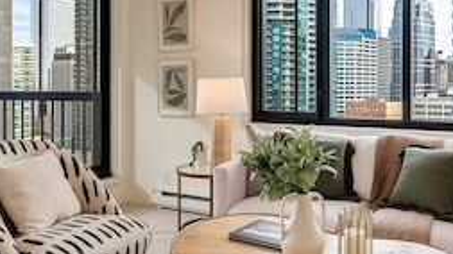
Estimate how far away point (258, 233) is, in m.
2.047
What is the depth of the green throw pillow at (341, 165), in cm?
306.2
